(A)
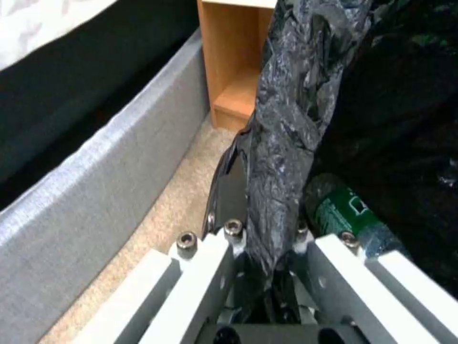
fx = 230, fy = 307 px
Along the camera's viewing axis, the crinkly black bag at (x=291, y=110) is 9 centimetres out.
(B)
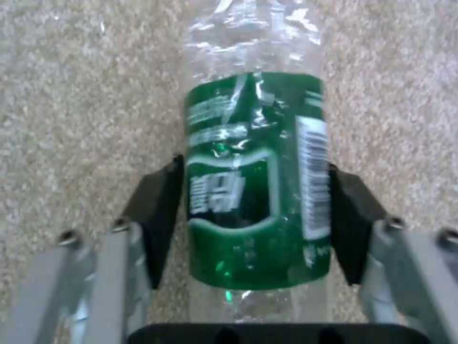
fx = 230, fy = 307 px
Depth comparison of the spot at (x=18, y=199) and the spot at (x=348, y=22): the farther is the spot at (x=348, y=22).
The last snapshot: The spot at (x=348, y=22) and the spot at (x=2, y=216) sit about 22 centimetres from each other.
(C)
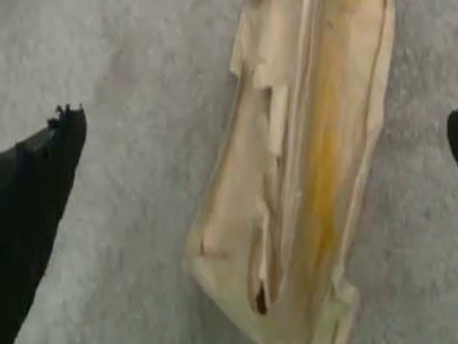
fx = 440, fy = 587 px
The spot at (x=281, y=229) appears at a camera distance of 20 centimetres.
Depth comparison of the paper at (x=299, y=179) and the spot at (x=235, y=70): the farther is the spot at (x=235, y=70).
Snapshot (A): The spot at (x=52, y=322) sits 43 centimetres from the camera.
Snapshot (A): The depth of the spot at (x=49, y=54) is 36 centimetres.
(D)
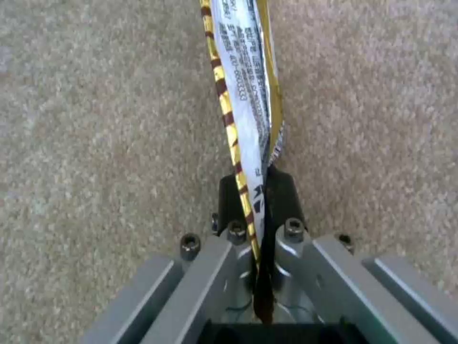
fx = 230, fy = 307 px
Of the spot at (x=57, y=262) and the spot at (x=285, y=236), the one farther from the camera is the spot at (x=57, y=262).
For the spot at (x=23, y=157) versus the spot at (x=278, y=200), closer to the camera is the spot at (x=278, y=200).
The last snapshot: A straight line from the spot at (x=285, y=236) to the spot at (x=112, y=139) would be 10 centimetres long.
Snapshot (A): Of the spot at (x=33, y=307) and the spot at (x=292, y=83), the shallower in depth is the spot at (x=292, y=83).
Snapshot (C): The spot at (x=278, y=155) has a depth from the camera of 20 centimetres.
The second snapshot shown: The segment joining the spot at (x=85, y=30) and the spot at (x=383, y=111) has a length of 20 centimetres.
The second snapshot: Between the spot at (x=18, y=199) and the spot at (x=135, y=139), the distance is 6 centimetres.
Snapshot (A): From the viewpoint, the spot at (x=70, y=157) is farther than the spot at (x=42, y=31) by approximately 8 centimetres.
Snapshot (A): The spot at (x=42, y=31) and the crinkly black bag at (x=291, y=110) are 40 centimetres apart.
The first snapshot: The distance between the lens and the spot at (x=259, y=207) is 9 centimetres.
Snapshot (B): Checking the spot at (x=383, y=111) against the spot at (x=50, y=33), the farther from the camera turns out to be the spot at (x=383, y=111).
